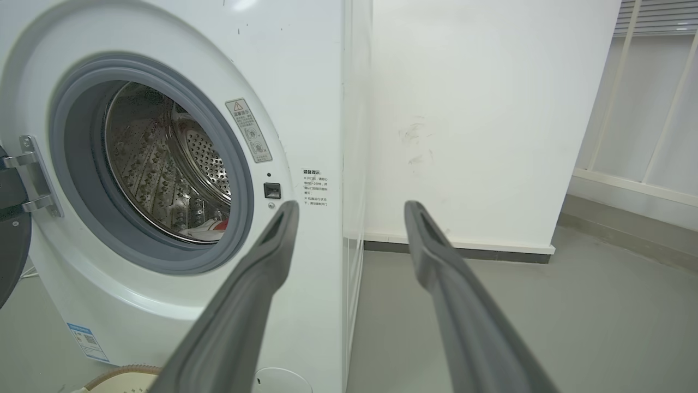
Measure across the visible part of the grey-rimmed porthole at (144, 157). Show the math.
Actual span ≈ 33.5 cm
Endpoints: (80, 66), (220, 264)
Span in the image = √((220 - 80)² + (264 - 66)²) = 242 px
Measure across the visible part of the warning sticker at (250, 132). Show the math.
Actual span ≈ 8.3 cm
Endpoints: (234, 100), (265, 161)
Span in the image = √((265 - 234)² + (161 - 100)²) = 68 px
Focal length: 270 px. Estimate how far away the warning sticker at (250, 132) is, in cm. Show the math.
Depth = focal length · actual span / span in the image = 270 · 8.3 / 68 = 33.0 cm
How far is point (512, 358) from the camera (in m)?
0.055
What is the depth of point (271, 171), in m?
0.358
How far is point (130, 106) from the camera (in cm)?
56.2
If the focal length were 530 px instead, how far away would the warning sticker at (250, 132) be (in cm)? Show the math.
Depth = focal length · actual span / span in the image = 530 · 8.3 / 68 = 64.7 cm
